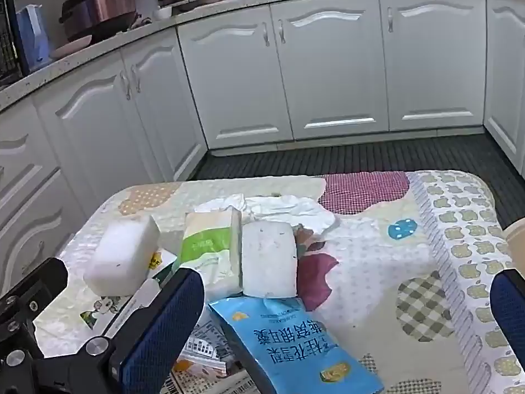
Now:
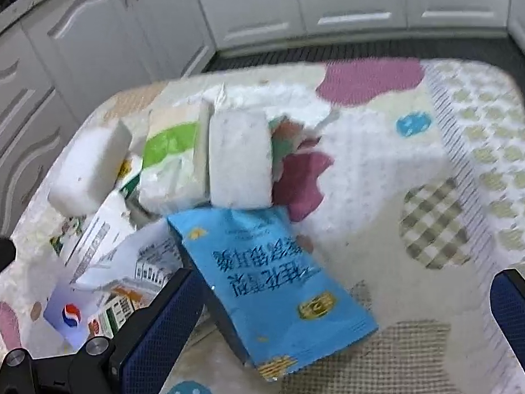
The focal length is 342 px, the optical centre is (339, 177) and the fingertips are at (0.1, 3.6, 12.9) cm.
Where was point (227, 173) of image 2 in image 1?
[264, 271]
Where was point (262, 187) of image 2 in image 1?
[290, 282]
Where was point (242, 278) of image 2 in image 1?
[277, 350]
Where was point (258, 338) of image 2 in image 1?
out of view
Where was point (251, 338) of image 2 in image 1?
out of view
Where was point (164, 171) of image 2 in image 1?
[202, 266]
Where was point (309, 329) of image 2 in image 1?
[331, 389]
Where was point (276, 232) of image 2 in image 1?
[300, 316]
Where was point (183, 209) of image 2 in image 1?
[221, 298]
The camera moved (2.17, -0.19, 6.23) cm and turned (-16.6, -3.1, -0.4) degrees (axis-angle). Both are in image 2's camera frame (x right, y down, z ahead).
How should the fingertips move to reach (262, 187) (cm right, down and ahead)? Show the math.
In image 1: (290, 282)
Lens distortion: small
Corrected for the turn = (290, 282) rotated by (16.6, 3.1, 0.4) degrees = (310, 179)
Parallax in x = 310 - 262 = 48 px
Pixels from centre = 310 - 339 = -29 px
Depth = (focal length × move right - pixels from centre × move ahead) / parallax = (342 × 2.17 - (-29) × 6.23) / 48 = (742.14 - (-180.67)) / 48 = 922.81 / 48 = 19.2 cm
Right of the camera = (x - centre x) × depth / focal length = (262 - 339) × 19.2 / 342 = -4.3 cm
Down from the camera = (y - centre y) × depth / focal length = (187 - 177) × 19.2 / 342 = 0.6 cm
From the fingertips = (right, down, depth) - fingertips = (-4.3, 0.6, 19.2) - (0.1, 3.6, 12.9) = (-4.4, -3.0, 6.3) cm
Between the fingers? no
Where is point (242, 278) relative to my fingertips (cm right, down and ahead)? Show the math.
In image 1: (277, 350)
Lens distortion: large, but it mostly cancels out here
Corrected for the turn = (277, 350) rotated by (16.6, 3.1, 0.4) degrees = (300, 238)
Parallax in x = 300 - 242 = 58 px
Pixels from centre = 300 - 339 = -39 px
Depth = (focal length × move right - pixels from centre × move ahead) / parallax = (342 × 2.17 - (-39) × 6.23) / 58 = (742.14 - (-242.97)) / 58 = 985.11 / 58 = 17.0 cm
Right of the camera ≈ -5.1 cm
Down from the camera ≈ 5.3 cm
From the fingertips = (right, down, depth) - fingertips = (-5.1, 5.3, 17.0) - (0.1, 3.6, 12.9) = (-5.2, 1.7, 4.1) cm
Between the fingers? no
